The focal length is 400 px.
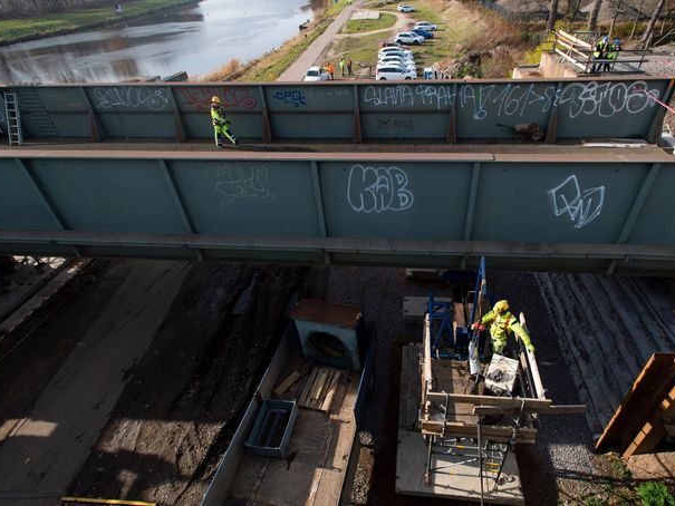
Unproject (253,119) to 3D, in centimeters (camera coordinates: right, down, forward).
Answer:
(-212, -340, 1018)

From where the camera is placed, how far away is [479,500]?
19.2ft

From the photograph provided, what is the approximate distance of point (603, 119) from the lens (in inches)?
335

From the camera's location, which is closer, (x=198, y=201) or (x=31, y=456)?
(x=198, y=201)

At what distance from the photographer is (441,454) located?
20.7 ft

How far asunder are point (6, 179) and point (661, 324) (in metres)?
10.8

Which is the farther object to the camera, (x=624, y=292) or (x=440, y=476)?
(x=624, y=292)

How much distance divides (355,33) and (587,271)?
4426cm

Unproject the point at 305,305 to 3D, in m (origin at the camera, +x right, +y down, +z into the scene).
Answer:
(-0.59, 0.98, 7.37)

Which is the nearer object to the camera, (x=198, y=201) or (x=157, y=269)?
(x=198, y=201)

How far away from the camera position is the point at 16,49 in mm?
51655

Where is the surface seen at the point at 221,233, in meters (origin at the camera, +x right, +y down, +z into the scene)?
(-1.82, -0.31, 6.31)

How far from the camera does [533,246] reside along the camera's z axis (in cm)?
554

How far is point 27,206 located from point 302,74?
83.8ft

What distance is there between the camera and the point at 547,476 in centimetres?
624

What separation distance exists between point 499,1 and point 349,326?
39599 millimetres

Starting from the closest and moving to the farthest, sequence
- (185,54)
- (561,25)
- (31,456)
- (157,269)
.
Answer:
(31,456), (157,269), (561,25), (185,54)

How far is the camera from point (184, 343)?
9337 mm

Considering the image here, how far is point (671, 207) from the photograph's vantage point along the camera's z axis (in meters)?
4.98

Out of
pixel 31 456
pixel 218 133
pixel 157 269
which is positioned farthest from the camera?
pixel 157 269

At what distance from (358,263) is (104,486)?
19.1 ft

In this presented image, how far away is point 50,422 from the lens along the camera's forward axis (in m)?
7.95

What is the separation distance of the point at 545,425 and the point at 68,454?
8.63m
